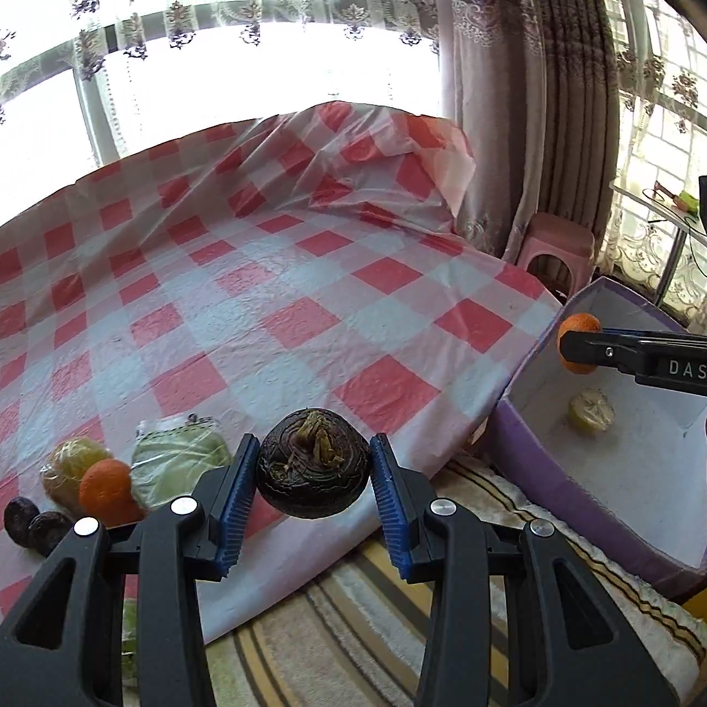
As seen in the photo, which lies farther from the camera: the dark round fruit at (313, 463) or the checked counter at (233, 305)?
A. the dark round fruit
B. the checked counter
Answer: B.
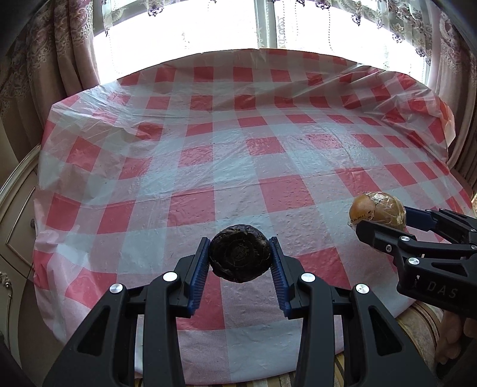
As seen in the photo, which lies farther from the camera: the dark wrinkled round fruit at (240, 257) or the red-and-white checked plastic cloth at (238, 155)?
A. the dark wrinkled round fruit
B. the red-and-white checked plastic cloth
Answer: B.
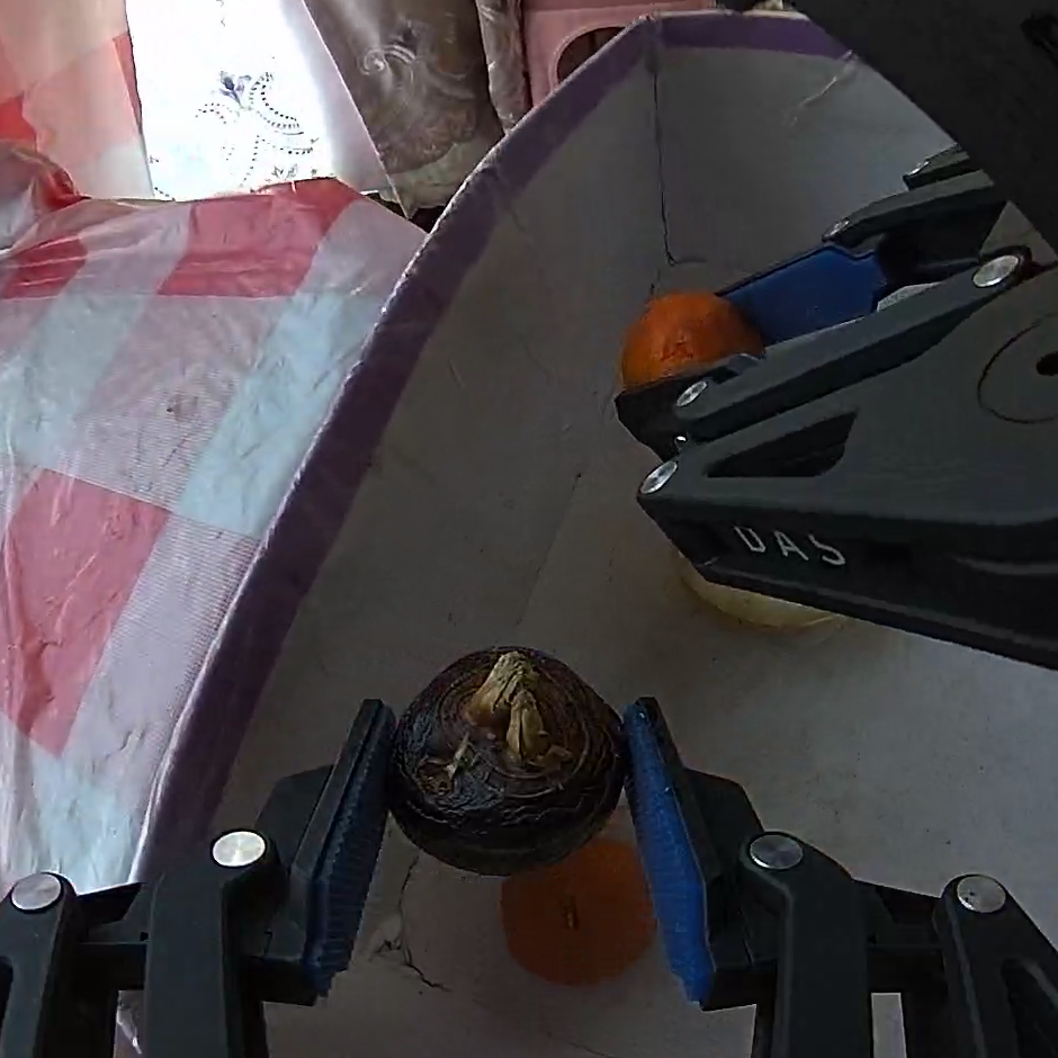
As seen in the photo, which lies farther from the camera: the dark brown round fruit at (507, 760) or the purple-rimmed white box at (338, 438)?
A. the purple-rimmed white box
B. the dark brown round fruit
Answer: A.
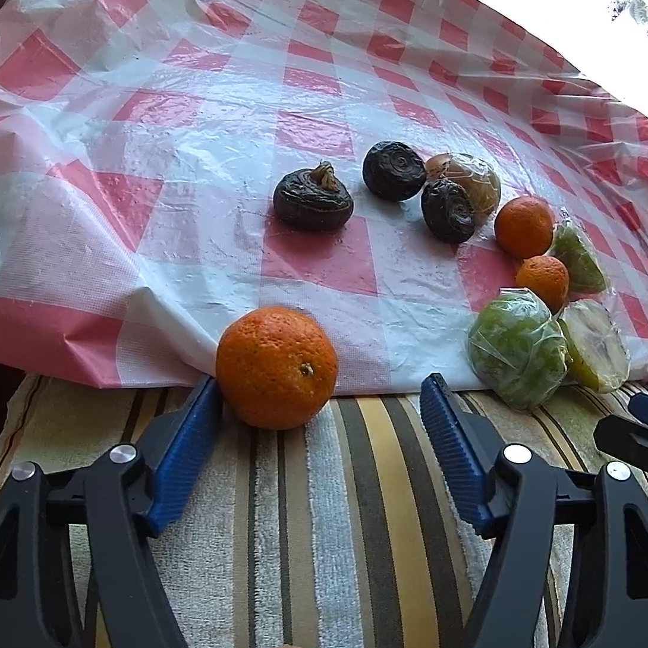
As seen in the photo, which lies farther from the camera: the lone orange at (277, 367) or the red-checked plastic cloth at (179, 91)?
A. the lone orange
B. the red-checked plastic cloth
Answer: B.
